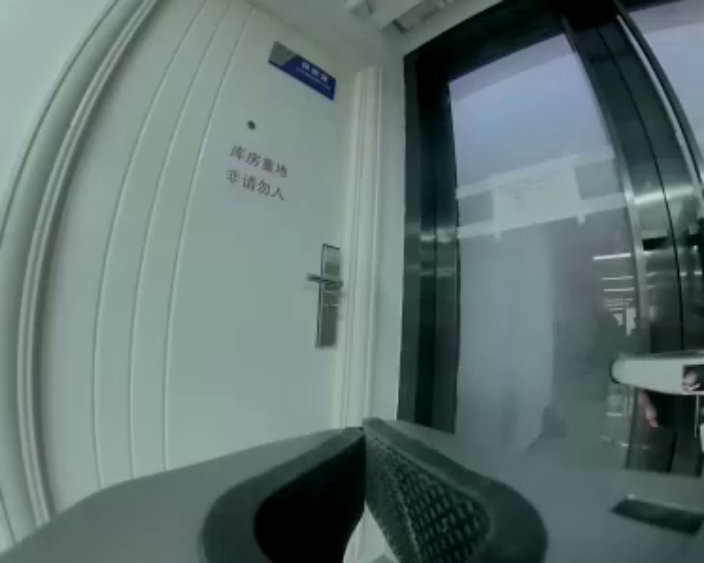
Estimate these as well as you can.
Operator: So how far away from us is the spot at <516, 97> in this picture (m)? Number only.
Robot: 1.065
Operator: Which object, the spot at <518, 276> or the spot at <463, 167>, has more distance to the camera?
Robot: spot at <463, 167>
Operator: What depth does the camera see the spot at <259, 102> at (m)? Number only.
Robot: 0.823
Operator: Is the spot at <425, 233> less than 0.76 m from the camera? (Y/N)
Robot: N
